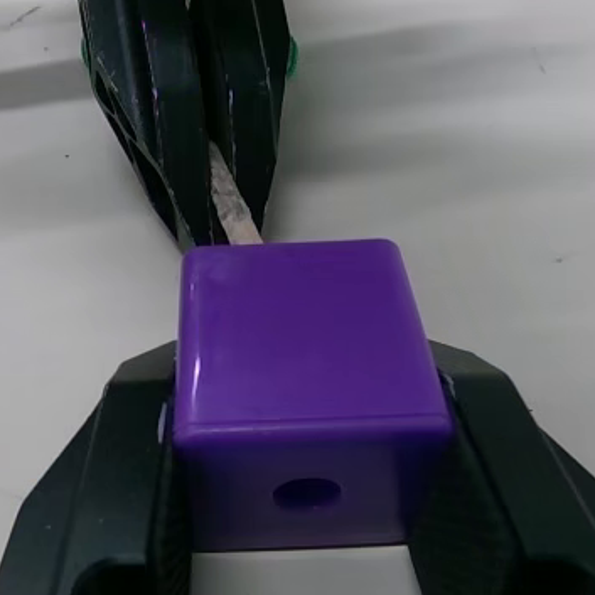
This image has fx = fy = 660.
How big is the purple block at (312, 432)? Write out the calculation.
True size: about 3.8 cm
Edges: (306, 243), (317, 544)
Size in the image = sqrt((317 - 306)^2 + (544 - 243)^2) = 301 px
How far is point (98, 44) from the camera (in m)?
0.102
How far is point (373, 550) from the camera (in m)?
0.085
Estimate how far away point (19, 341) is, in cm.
10.7
